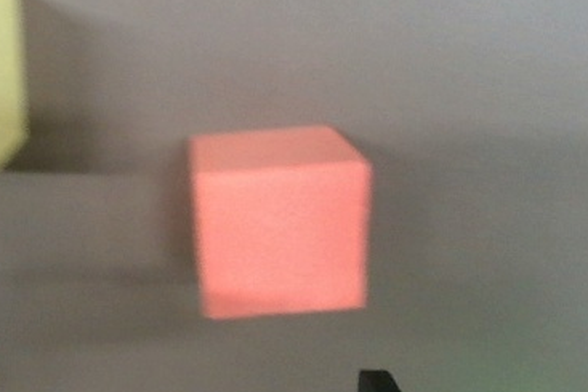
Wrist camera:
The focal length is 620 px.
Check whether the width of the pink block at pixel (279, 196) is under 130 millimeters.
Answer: yes
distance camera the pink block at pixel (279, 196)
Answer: approximately 8.9 inches
